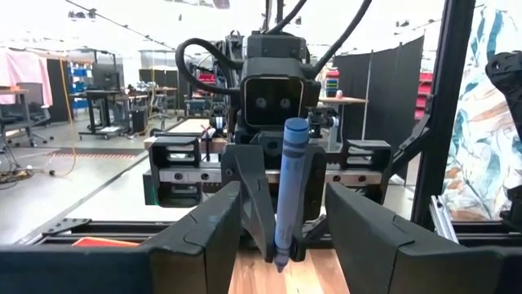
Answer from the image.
Lining up the fingers on the blue crayon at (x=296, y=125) means moving them 0.3 cm to the right and 3.0 cm up.
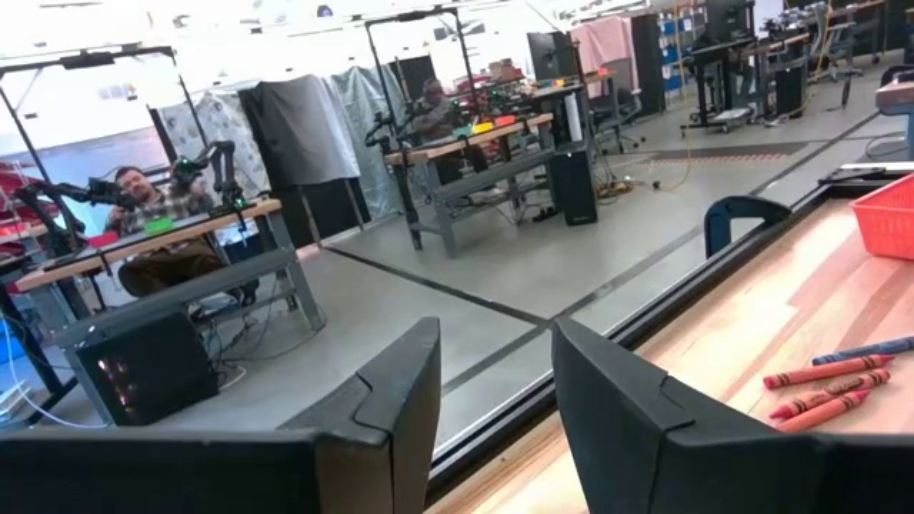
Lining up the fingers on the red-orange crayon at (x=864, y=363) means moving them 28.4 cm to the right and 12.9 cm down.
